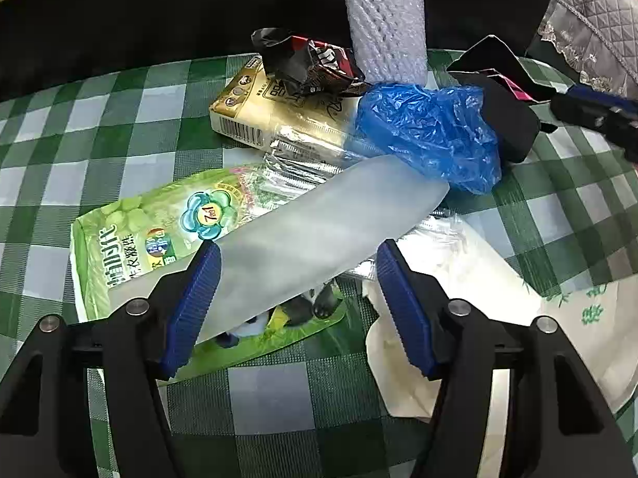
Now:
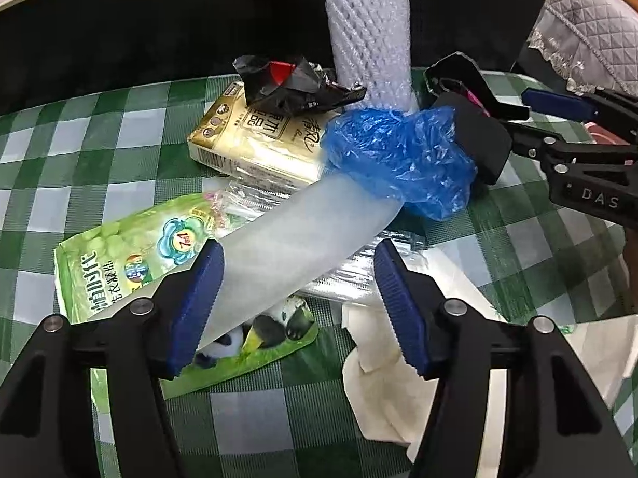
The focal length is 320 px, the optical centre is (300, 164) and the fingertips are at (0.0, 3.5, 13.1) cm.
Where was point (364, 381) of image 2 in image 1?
[388, 353]
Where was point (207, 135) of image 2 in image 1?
[230, 104]
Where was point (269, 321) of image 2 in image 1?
[297, 299]
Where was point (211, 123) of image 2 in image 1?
[233, 93]
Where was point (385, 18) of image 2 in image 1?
out of view
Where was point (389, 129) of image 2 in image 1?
[419, 105]
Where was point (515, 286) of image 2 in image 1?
[538, 260]
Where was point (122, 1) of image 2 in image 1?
out of view
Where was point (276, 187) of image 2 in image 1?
[299, 155]
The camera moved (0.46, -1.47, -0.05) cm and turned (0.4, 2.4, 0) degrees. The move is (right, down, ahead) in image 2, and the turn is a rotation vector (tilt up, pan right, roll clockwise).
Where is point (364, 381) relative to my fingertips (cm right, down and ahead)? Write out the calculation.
Same point in image 1: (388, 353)
Lens distortion: too large to triangulate
Depth ≈ 11.3 cm
Right of the camera ≈ 2.8 cm
Down from the camera ≈ 9.4 cm
From the fingertips = (right, down, depth) - fingertips = (2.8, 9.4, 11.3) - (0.0, 3.5, 13.1) = (2.8, 5.9, -1.8) cm
Between the fingers? no
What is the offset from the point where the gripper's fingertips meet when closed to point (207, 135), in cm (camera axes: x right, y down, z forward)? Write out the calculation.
Same point in image 1: (230, 104)
Lens distortion: small
Without the rotation = (230, 104) rotated by (-0.4, -2.4, 0) degrees = (216, 106)
Parallax in y = 106 - 135 = -29 px
Pixels from centre = 106 - 164 = -58 px
Depth = (focal length * move down - pixels from centre * move ahead) / parallax = (320 * (-1.47) - (-58) * (-0.05)) / (-29) = (-470.4 - 2.9) / (-29) = -473.3 / (-29) = 16.3 cm
Right of the camera ≈ -4.9 cm
Down from the camera ≈ -1.6 cm
From the fingertips = (right, down, depth) - fingertips = (-4.9, -1.6, 16.3) - (0.0, 3.5, 13.1) = (-4.9, -5.1, 3.2) cm
Between the fingers? no
